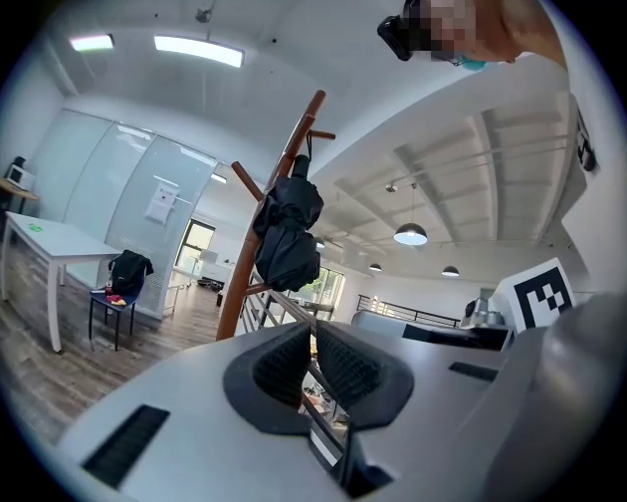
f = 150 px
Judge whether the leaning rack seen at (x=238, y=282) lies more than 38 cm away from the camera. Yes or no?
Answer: no
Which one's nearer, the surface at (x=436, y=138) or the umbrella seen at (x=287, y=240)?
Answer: the umbrella seen at (x=287, y=240)
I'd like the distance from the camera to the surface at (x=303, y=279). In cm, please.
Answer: about 21 cm
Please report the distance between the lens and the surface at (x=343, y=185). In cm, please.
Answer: about 361 cm
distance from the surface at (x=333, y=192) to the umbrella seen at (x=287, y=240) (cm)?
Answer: about 401 cm
